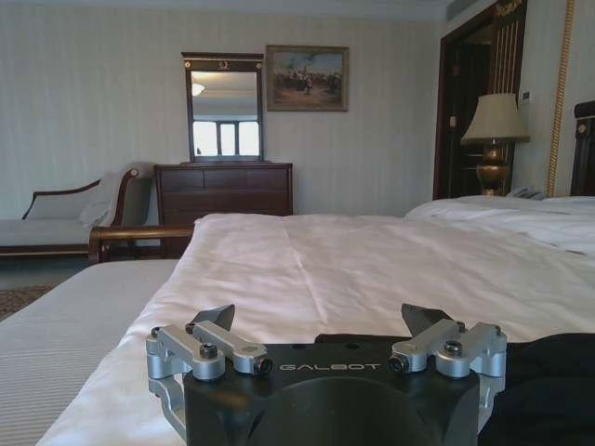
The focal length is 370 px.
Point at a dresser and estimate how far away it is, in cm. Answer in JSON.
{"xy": [192, 190], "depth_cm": 307.9}
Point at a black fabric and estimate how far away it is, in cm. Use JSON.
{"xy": [544, 408], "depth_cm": 33.0}
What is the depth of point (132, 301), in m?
1.12
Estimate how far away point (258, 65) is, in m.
3.40
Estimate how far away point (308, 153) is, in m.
3.65
